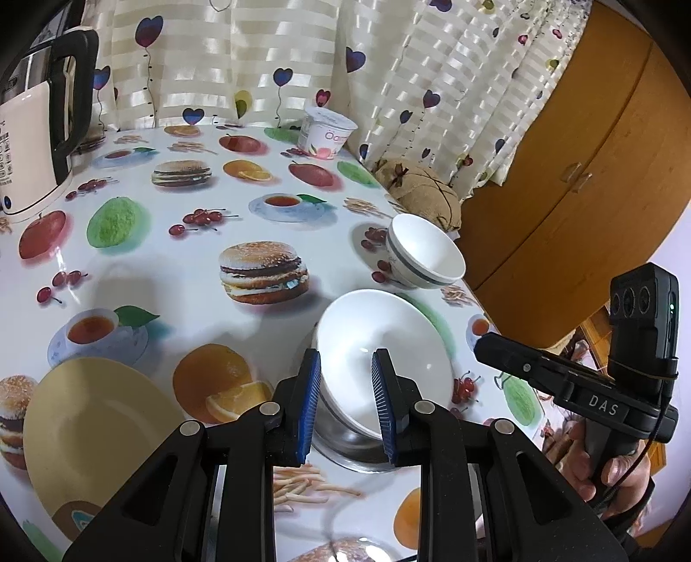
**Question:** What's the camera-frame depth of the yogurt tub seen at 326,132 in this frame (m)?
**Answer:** 0.437 m.

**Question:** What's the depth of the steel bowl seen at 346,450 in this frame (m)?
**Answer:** 0.177 m.

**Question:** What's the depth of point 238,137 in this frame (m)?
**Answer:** 0.432 m.

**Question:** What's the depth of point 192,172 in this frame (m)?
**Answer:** 0.315 m.

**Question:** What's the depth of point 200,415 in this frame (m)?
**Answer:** 0.158 m.

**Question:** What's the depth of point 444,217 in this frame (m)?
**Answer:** 0.700 m.

